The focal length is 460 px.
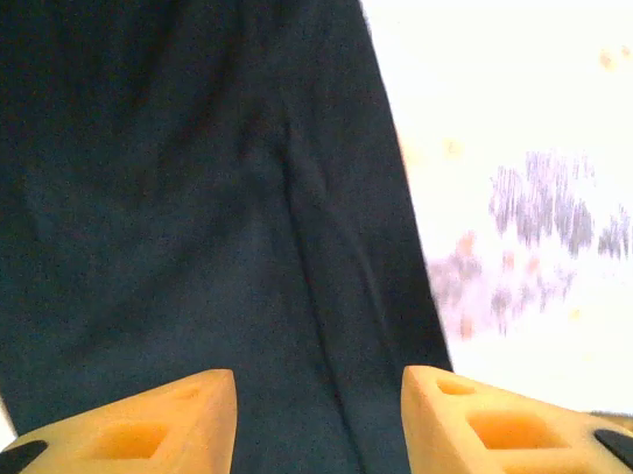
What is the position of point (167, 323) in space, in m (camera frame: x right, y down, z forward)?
(-0.073, 0.042, 0.222)

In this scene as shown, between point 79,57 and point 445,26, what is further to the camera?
point 445,26

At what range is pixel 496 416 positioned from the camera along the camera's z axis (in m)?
0.07

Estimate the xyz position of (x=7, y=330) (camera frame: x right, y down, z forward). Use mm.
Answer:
(-131, 39, 190)

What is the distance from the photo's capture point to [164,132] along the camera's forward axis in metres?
0.23

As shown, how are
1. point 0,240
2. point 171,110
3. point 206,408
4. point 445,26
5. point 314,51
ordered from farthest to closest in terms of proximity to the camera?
point 445,26
point 314,51
point 171,110
point 0,240
point 206,408

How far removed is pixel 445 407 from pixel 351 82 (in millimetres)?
246

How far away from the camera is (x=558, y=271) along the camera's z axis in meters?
0.38

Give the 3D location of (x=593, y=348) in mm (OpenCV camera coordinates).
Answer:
(238, 96, 392)

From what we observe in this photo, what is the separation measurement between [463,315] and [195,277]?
19.0cm

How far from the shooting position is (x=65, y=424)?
70mm

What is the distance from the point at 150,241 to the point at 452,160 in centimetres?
21.4

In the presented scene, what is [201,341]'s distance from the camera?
0.753 ft

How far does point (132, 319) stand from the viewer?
21.4cm

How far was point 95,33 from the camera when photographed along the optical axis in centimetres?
20.9

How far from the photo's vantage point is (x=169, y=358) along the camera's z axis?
221 mm

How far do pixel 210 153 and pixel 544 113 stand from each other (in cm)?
29.3

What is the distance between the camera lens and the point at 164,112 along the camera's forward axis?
226mm

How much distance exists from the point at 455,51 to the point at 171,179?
231 mm

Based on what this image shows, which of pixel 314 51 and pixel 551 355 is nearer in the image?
pixel 314 51

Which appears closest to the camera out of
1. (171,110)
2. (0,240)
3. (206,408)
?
(206,408)

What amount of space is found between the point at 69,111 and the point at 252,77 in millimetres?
96

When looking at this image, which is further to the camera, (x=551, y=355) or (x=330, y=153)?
(x=551, y=355)
